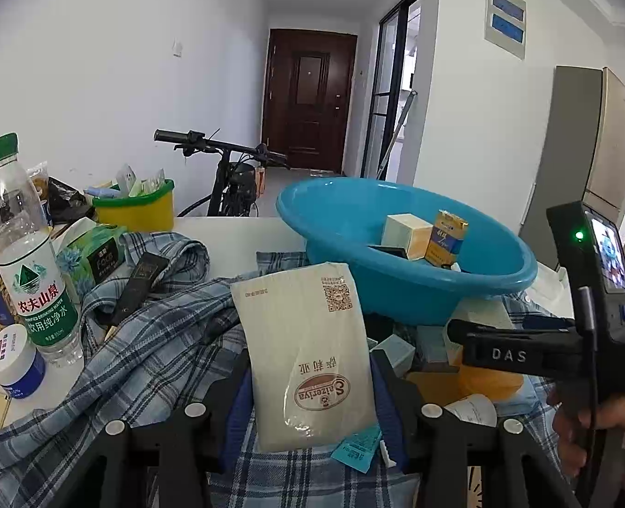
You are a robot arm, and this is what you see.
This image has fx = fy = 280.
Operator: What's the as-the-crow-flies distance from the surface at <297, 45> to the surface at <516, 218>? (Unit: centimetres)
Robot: approx 352.9 centimetres
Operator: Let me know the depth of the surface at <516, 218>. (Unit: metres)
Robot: Close to 1.622 metres.
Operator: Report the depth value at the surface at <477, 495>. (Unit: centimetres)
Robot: Close to 11.5 centimetres.
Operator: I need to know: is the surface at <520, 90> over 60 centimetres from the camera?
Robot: Yes
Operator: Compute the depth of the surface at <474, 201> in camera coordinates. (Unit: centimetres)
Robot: About 158.2 centimetres.
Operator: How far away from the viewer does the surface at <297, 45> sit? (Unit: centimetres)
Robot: 321.3 centimetres.
